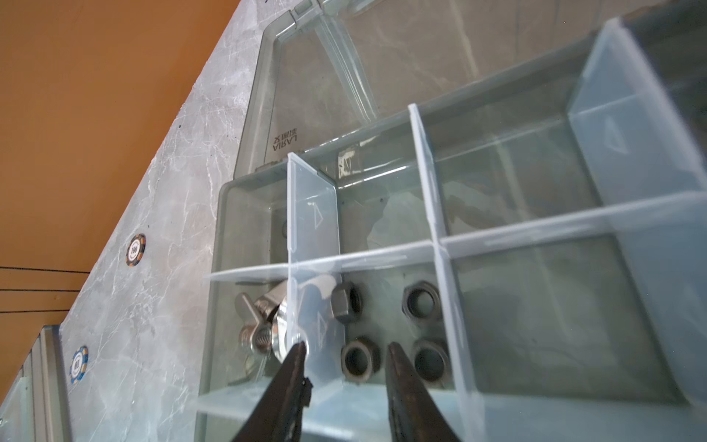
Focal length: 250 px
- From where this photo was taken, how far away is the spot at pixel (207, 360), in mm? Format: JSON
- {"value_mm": 153}
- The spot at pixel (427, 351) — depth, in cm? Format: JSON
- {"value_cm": 13.3}
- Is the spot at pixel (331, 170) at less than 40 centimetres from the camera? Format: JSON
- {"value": true}
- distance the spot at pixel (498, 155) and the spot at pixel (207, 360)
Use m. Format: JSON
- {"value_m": 0.210}
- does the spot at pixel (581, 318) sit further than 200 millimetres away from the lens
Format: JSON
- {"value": false}
